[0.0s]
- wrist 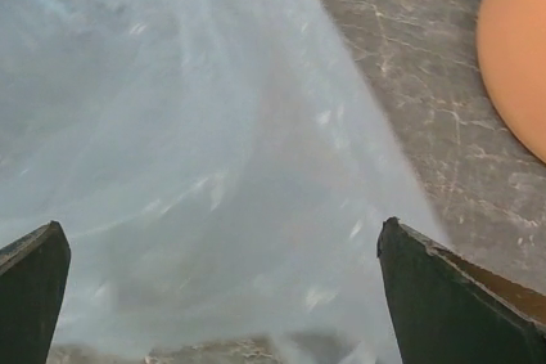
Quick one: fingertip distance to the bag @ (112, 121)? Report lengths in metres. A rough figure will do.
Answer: 0.18m.
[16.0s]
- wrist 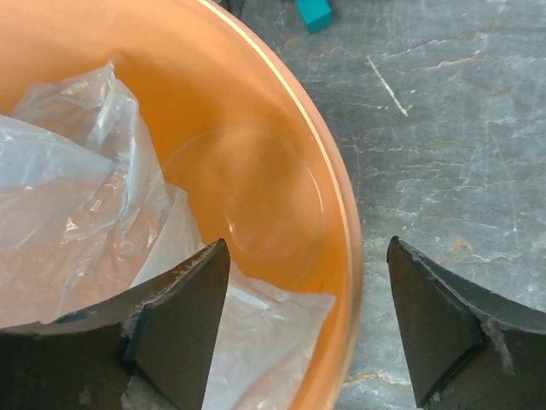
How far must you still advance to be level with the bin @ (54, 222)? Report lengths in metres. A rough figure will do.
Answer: 0.03m.
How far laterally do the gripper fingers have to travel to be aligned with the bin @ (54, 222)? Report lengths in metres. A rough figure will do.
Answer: Left by 0.13m.
